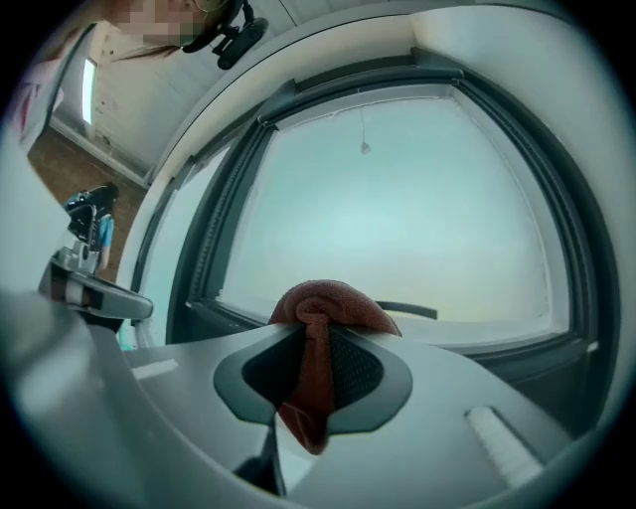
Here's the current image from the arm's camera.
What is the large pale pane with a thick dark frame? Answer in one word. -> Window
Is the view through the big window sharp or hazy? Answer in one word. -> Hazy
In this picture, how far from the camera is the surface at (365, 155)? Tell me briefly. -> Depth: 13.1 in.
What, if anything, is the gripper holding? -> The gripper is holding a reddish-brown cloth.
Camera distance of the surface at (418, 332)? Tell me briefly. -> Its depth is about 7.2 in.
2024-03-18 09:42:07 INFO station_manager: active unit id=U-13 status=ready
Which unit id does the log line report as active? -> The active unit id is U-13.
Find the distance between the cloth seen at (324, 309) and the camera. Tell me briefly. -> Depth: 3.7 in.
